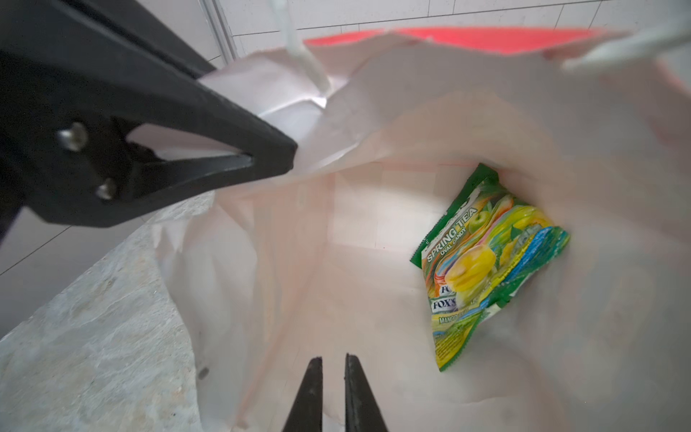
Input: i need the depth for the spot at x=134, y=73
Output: 6.1cm or so.
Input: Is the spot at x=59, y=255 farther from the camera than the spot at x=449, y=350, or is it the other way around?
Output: The spot at x=59, y=255 is farther.
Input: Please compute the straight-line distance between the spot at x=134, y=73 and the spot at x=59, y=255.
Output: 59.4cm
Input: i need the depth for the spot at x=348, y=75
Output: About 7.7cm.
